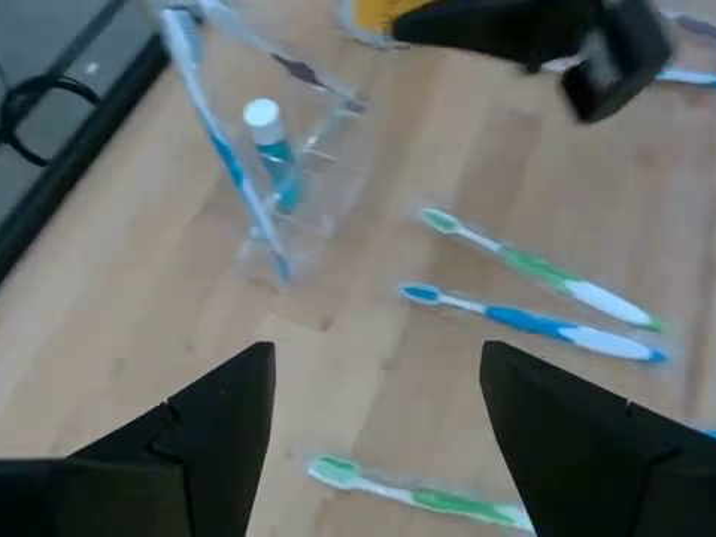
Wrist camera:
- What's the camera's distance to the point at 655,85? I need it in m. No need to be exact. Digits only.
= 0.43
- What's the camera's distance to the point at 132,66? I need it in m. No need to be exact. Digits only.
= 0.43
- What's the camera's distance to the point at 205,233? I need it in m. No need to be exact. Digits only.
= 0.38
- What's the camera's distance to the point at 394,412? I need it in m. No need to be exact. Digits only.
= 0.32
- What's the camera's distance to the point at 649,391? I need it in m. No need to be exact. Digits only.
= 0.32
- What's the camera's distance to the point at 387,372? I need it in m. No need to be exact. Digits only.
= 0.33
